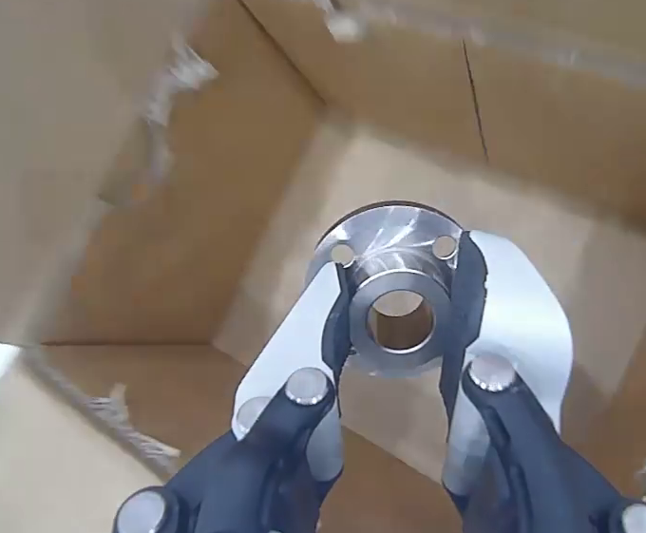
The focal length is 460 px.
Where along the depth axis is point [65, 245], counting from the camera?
Maybe 25.5 cm.
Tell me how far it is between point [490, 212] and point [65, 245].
Best guess: 26.1 cm.
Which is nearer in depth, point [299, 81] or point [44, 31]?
It looks like point [44, 31] is nearer.
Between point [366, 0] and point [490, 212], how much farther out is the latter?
By about 11.4 cm.
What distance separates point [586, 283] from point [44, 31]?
33.1 cm or so.
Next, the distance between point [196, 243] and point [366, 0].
My estimate is 18.7 cm.
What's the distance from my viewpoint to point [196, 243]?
It's 32.1 cm away.
